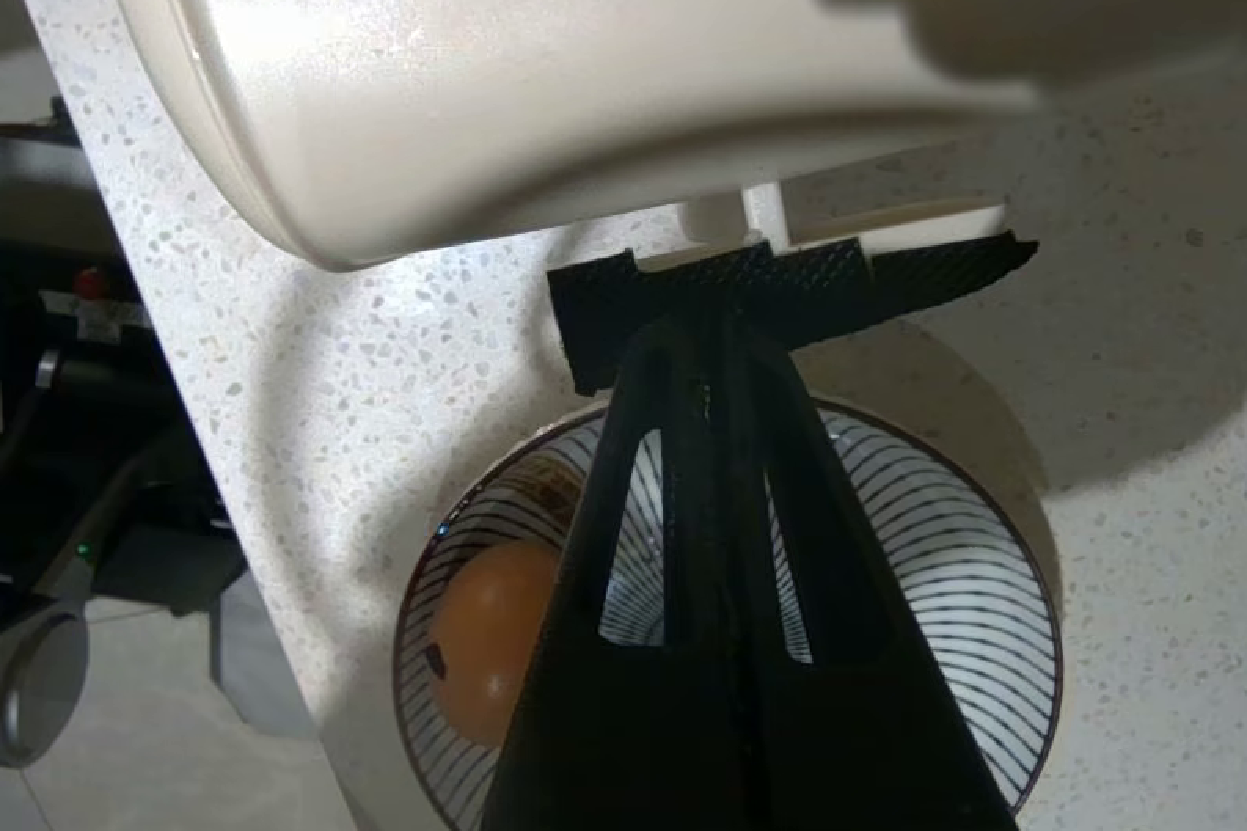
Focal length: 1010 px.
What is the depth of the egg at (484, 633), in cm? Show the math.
Physical size: about 5.1 cm
Edge pixels: (453, 727), (515, 541)
Size in the image = sqrt((515 - 453)^2 + (727 - 541)^2) = 196 px
Distance from the camera = focal length * physical size / size in the image = 1010 * 5.1 / 196 = 26.3 cm
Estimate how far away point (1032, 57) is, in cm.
10.2
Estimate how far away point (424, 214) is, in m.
0.110
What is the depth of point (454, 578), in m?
0.270
